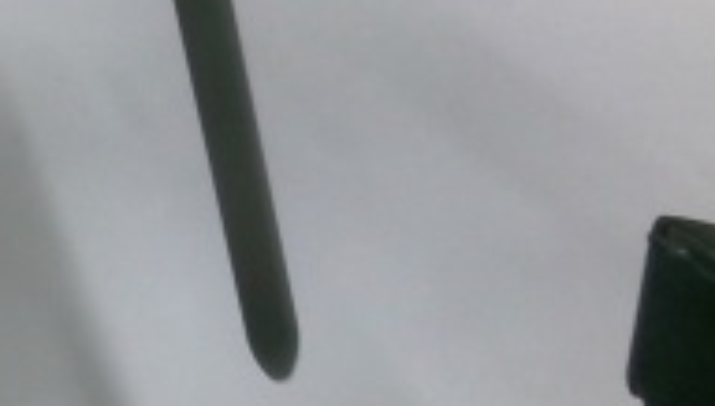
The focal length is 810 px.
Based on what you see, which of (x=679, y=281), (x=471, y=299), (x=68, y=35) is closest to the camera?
(x=679, y=281)

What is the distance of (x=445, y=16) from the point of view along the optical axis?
1.093ft

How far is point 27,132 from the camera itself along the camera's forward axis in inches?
11.62

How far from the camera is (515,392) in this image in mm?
205

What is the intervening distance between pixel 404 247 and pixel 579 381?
0.060 meters

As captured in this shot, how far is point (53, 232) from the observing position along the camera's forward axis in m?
0.253

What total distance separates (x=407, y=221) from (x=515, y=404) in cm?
6.7

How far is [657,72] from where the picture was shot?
0.295 meters

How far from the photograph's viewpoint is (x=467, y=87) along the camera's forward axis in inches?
11.71

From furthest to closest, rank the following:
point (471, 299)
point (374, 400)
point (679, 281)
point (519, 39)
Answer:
point (519, 39) > point (471, 299) > point (374, 400) > point (679, 281)

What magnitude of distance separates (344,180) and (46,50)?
6.38 inches

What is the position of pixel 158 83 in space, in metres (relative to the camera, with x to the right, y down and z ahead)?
(-0.079, -0.047, 0.313)

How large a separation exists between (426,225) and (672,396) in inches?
6.02

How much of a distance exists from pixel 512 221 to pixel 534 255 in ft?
0.045

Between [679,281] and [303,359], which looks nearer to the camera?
[679,281]

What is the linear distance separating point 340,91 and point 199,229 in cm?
8.2

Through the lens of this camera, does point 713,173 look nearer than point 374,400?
No

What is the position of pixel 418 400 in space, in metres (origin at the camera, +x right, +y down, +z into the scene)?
(0.014, 0.048, 0.204)

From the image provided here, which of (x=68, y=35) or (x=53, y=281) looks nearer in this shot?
(x=53, y=281)

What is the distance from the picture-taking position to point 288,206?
0.846 ft

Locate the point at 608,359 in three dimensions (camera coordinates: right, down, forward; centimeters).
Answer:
(6.0, 3.8, 21.1)

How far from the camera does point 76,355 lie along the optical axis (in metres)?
0.217

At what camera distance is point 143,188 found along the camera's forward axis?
26.7 cm
